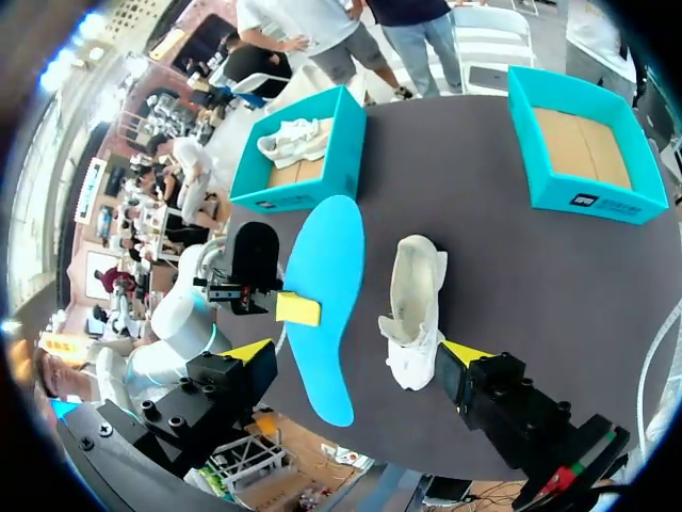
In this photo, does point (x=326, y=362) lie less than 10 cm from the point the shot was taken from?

No

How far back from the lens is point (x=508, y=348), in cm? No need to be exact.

It's roughly 34 cm from the lens.

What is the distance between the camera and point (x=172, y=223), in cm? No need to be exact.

The depth is 185 cm.

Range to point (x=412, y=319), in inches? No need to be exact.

About 16 in.

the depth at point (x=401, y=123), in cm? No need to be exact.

Approximately 51 cm.

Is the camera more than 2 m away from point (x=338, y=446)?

No

